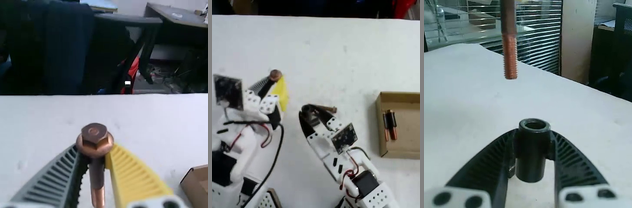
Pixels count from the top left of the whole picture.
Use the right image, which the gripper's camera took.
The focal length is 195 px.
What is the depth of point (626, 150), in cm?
32.9
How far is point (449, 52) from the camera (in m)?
0.622
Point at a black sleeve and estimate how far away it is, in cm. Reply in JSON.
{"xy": [531, 163], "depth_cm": 12.5}
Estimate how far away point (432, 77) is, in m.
0.459
